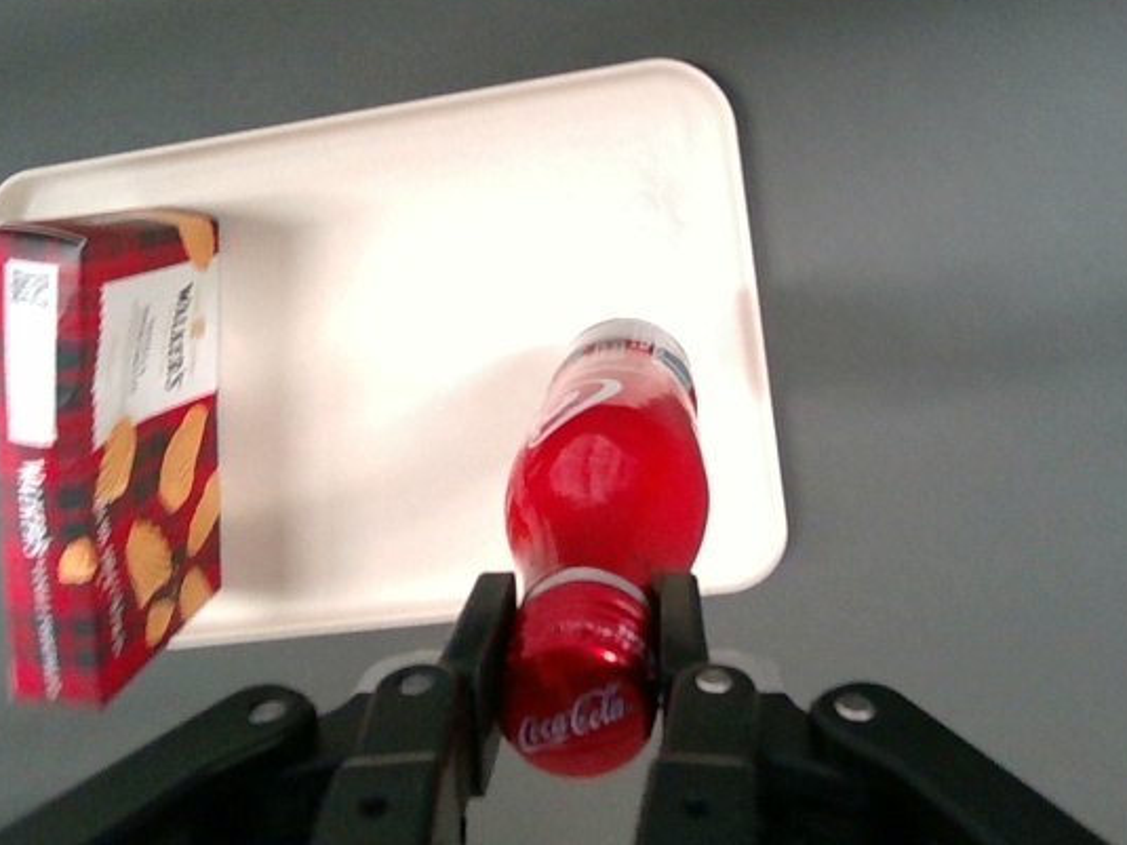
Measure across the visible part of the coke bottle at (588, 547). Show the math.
Real span ≈ 4.0 cm
Opposite edges: (509, 546), (697, 550)
Span in the image = √((697 − 509)² + (550 − 546)²) = 188 px
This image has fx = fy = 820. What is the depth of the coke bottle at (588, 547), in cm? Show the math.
Distance = focal length × real span ÷ span in the image = 820 × 4.0 ÷ 188 = 17.4 cm
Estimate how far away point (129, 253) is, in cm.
33.2
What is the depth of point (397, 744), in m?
0.095
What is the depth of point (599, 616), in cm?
12.9
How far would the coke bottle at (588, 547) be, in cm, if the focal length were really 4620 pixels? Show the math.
Distance = focal length × real span ÷ span in the image = 4620 × 4.0 ÷ 188 = 98.3 cm
